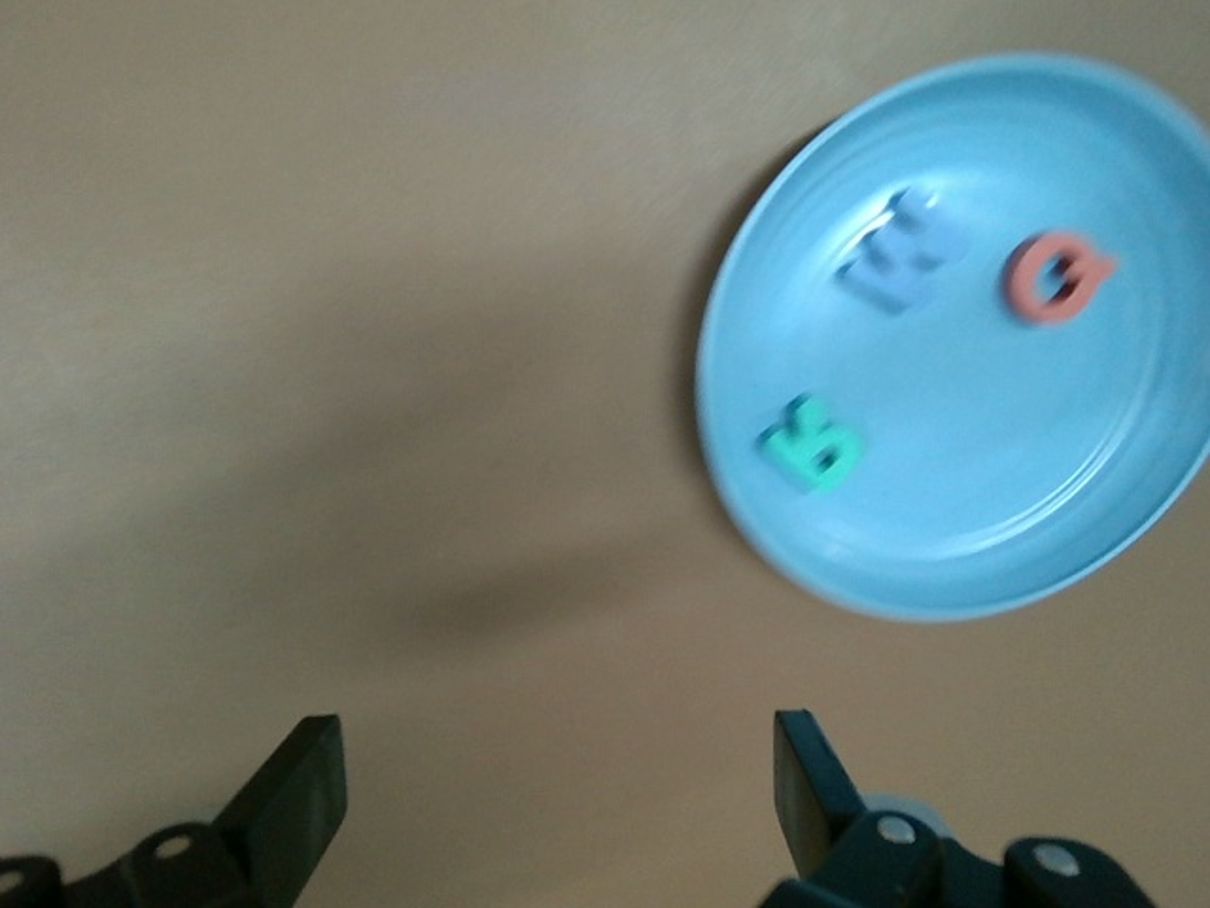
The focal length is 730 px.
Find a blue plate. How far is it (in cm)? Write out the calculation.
Pixel: (1135, 511)
Endpoints: (952, 65), (952, 619)
Size in the image = 619 - 65 = 554 px
Real size ~ 19.7 cm
Distance = focal length * real size / size in the image = 730 * 19.7 / 554 = 26.0 cm
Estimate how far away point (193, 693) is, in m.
0.305
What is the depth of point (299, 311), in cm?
26.2
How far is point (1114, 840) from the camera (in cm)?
35.4
